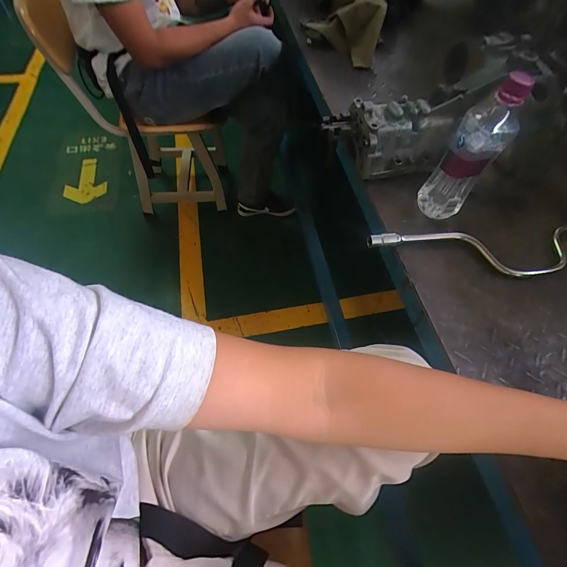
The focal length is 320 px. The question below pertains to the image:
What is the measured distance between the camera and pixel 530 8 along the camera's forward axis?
0.716 meters

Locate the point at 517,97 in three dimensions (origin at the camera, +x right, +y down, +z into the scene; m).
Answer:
(0.269, -0.214, 0.369)

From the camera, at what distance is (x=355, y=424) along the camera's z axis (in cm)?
24.9

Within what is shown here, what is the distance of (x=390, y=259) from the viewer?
0.499m

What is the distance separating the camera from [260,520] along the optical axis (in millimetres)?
346

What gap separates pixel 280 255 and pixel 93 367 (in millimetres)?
1182

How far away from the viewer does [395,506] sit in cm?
68.6

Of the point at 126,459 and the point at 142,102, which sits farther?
the point at 142,102

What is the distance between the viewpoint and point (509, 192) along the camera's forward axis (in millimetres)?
550

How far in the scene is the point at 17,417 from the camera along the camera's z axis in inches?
7.09

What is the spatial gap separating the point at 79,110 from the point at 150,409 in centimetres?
196.7

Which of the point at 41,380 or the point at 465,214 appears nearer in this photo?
the point at 41,380

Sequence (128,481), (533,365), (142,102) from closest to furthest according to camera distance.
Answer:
(128,481)
(533,365)
(142,102)

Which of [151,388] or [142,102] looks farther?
[142,102]

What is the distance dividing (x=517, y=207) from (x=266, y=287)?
0.991m

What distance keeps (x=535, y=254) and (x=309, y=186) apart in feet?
3.015

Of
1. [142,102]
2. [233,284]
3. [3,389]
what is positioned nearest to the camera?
[3,389]

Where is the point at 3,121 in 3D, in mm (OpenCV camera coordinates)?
(-1561, -902, 1785)

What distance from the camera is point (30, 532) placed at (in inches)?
6.65

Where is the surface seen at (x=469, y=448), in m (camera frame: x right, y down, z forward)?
(0.154, 0.137, 0.267)

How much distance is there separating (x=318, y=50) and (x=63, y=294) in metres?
0.881

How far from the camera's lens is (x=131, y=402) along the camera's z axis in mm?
197

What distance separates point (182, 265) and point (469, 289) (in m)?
1.138
